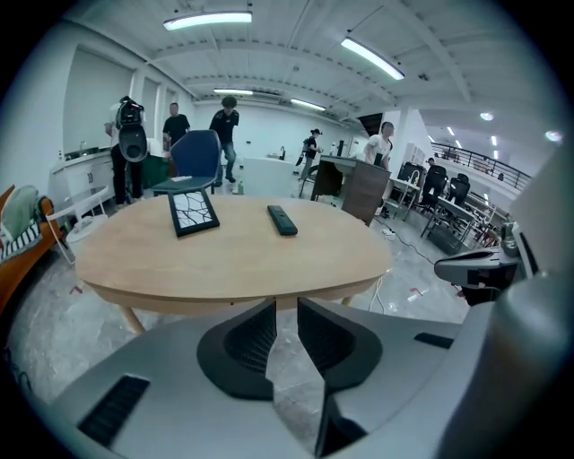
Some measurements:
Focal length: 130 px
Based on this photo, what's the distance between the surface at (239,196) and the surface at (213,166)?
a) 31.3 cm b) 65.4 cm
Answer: b
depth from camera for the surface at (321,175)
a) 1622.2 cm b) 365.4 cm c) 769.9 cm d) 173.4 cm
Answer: d
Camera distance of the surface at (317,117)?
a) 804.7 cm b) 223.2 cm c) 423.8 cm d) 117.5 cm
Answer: c
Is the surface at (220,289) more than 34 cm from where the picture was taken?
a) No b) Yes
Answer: a
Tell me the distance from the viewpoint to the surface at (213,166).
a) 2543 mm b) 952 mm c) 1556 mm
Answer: b
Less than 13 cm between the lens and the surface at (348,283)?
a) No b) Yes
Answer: a
